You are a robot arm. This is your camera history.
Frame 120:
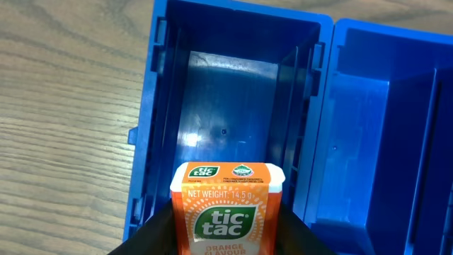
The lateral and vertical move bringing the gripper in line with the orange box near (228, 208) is 0.3 cm right and 2.0 cm up.
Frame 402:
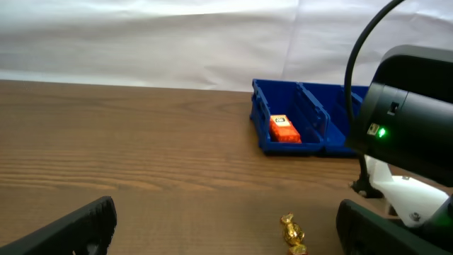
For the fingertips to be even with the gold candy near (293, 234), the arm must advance 11.5 cm.
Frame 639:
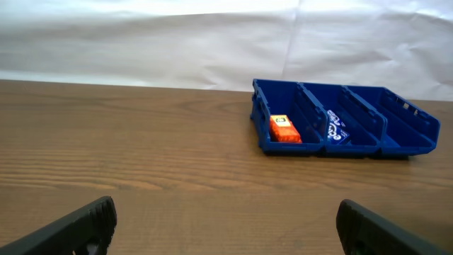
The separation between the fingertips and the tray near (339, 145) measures 34.5 cm.
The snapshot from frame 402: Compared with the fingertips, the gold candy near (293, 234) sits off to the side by 7.5 cm right.
